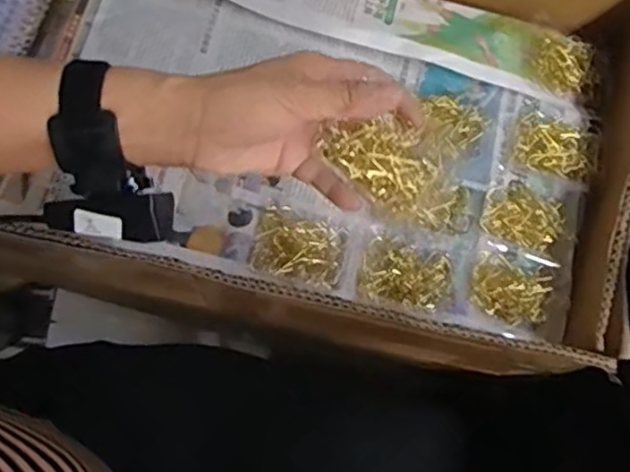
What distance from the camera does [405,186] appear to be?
382 millimetres

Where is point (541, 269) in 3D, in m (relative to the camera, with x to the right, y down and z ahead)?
(0.174, 0.025, 0.499)

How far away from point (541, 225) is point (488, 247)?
48mm

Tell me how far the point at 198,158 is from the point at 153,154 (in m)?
0.02

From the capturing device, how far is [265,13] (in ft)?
1.78

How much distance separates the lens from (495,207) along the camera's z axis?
0.52m

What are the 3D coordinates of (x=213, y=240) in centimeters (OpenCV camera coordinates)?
(-7.7, 0.3, 49.0)

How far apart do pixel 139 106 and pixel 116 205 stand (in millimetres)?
63

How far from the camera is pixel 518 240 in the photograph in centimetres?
50.8

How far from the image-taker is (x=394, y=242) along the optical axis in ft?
1.64

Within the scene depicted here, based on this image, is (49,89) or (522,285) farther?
(522,285)

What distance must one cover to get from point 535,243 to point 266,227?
0.21 meters

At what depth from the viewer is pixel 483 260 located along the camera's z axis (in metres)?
0.51

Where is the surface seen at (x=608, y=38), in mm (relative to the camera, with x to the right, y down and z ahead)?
(256, -172, 567)

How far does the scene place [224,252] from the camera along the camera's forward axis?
48.6 cm

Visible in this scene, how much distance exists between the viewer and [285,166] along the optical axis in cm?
38.7

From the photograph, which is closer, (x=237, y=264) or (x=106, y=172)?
(x=106, y=172)

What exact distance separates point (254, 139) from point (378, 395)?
1.267 ft

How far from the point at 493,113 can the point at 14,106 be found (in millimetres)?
375

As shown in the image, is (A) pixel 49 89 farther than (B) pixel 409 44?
No

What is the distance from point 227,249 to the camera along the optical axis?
19.21 inches

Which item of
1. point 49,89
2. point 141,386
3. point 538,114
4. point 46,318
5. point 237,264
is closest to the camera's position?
point 49,89

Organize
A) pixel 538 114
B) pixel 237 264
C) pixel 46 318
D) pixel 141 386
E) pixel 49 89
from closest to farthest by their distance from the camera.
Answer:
pixel 49 89
pixel 237 264
pixel 538 114
pixel 141 386
pixel 46 318
